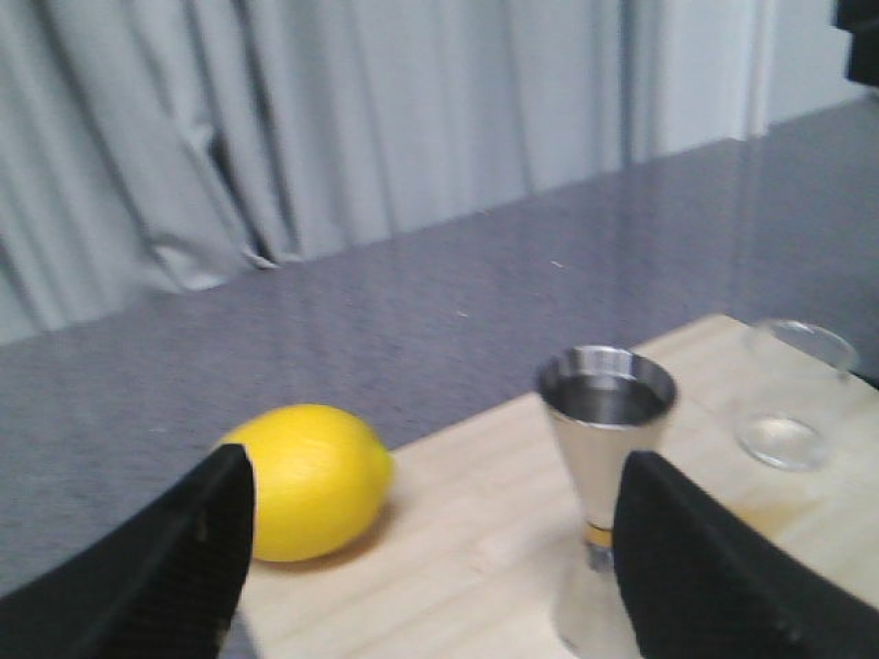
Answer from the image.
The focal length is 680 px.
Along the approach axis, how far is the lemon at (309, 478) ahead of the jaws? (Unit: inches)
Around 5.8 in forward.
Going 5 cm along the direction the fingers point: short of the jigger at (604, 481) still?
yes
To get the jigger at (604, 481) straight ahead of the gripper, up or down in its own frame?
The gripper should go down.
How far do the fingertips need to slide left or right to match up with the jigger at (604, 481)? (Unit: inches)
2.3 in right, roughly.
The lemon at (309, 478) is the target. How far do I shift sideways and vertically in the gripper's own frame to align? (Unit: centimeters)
It's 5.3 cm left and 9.9 cm down.
